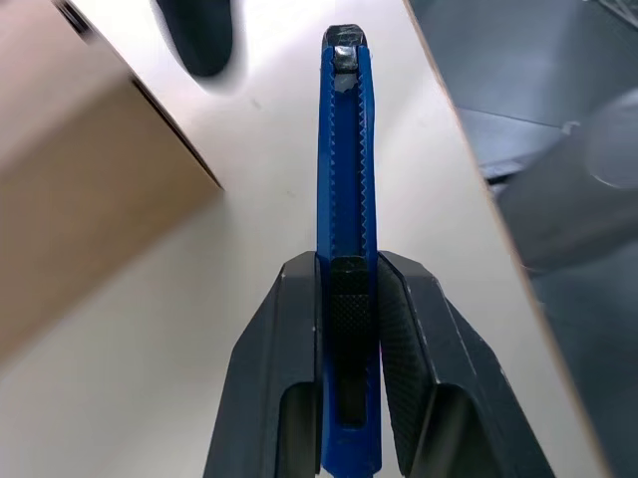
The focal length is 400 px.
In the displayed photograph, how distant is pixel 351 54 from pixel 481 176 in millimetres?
85

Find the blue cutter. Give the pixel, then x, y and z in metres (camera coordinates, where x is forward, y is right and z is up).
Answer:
[346, 190], at (0.097, 0.007, 0.012)

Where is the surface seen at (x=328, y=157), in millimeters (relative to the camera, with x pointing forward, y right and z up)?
(100, 2, 21)

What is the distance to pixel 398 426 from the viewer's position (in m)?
0.071

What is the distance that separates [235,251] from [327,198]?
8.9cm

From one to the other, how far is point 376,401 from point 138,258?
0.139 m

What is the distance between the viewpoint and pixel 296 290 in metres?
0.074

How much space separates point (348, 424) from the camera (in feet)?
0.274

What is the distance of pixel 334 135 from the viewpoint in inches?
4.05

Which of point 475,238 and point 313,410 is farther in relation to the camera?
point 475,238

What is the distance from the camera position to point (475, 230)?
0.510 ft

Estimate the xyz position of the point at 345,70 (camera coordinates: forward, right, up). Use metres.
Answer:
(0.110, 0.007, 0.047)

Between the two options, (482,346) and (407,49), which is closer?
(482,346)

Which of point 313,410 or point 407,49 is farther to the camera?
point 407,49

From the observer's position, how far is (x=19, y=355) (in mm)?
181

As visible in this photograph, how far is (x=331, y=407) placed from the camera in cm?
8.4

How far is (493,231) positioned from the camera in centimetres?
15.4
